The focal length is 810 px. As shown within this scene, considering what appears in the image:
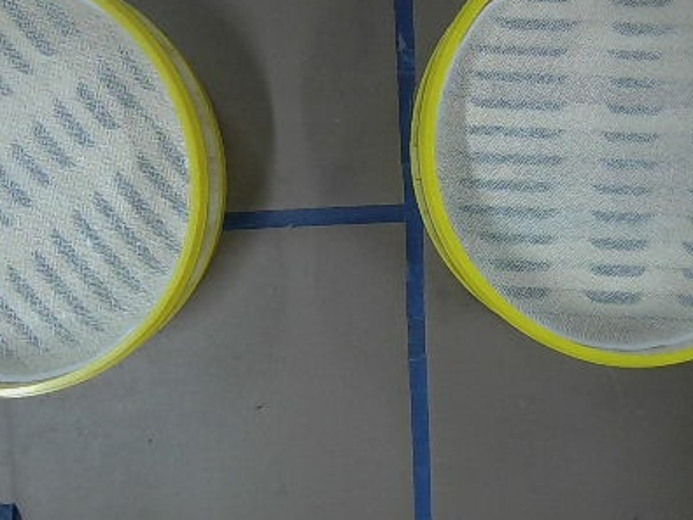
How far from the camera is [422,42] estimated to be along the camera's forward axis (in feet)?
1.472

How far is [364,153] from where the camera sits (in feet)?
1.495

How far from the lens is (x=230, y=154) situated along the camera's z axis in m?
0.453

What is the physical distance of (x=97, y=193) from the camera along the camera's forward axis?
427mm

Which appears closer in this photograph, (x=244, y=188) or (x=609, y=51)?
(x=609, y=51)

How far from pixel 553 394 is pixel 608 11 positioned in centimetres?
21.4

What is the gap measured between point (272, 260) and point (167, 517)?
0.167m

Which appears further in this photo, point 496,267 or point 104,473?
point 104,473

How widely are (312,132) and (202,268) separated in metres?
0.097

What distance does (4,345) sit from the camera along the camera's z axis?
16.78 inches

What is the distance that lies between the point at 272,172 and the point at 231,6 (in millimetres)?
92

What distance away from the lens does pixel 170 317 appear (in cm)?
46.2

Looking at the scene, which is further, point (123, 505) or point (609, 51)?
point (123, 505)

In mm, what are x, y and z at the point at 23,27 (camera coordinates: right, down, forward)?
(-164, -119, 414)

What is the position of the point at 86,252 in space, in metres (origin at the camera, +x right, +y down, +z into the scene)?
(-0.137, -0.004, 0.430)

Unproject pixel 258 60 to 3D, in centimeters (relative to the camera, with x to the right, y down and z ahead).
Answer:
(-4.9, -11.0, 44.7)

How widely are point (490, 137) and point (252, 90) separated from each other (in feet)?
0.434

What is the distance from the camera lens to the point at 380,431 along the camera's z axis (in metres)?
0.475

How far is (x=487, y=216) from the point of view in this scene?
0.435 m

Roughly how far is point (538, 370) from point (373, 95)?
184 mm

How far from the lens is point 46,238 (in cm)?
42.9
